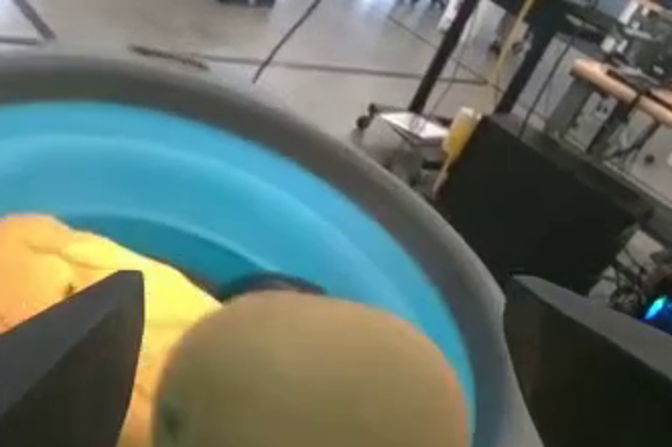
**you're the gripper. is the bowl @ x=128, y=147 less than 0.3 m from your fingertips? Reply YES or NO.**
YES

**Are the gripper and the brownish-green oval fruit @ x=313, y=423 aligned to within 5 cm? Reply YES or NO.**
YES

